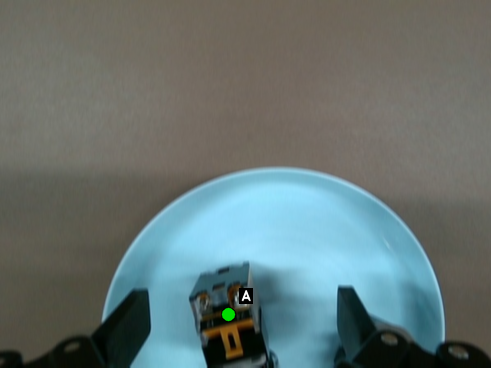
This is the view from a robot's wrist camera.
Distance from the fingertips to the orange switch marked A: 0.6 inches.
